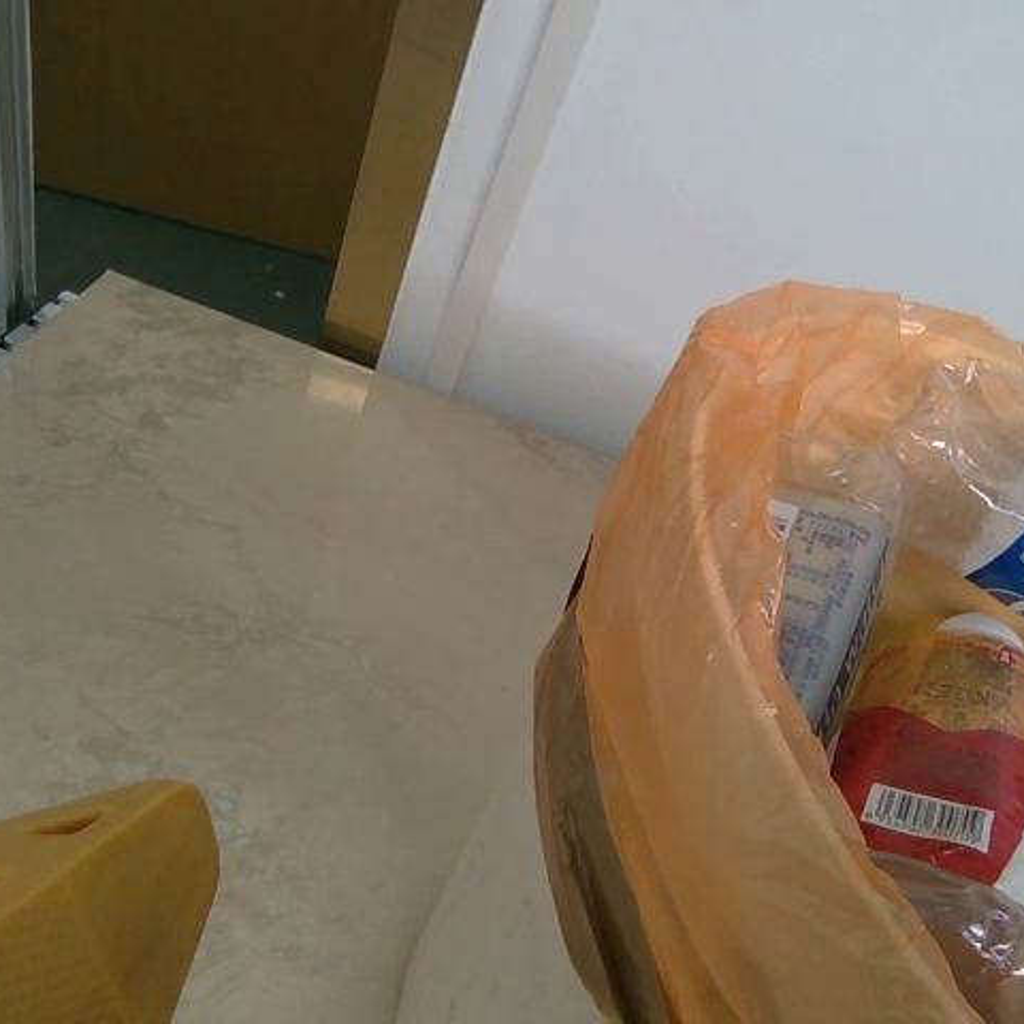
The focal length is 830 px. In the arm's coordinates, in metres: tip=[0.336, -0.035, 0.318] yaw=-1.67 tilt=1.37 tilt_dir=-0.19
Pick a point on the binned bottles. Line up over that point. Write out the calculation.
Binned bottles: at (941, 747)
Spot straight below the gripper: below the image
Error right in the image ~ 0.099 m
Error up in the image ~ 0.062 m
Image right, in the arm's axes = (cos(yaw), sin(yaw)) = (cos(-1.67), sin(-1.67)) = (-0.099, -0.995)
Image up, in the arm's axes = (-sin(yaw), cos(yaw)) = (0.995, -0.099)
Move = error right * image right + error up * image up = 0.099 * (-0.099, -0.995) + 0.062 * (0.995, -0.099) = (0.052, -0.105) m
Target = tip + move = (0.336, -0.035) + (0.052, -0.105) = (0.388, -0.140) m
Distance to move = sqrt(0.052**2 + (-0.105)**2) = 0.117 m
Already lined up (within 0.02 m)? 0.117 >= 0.02, so no
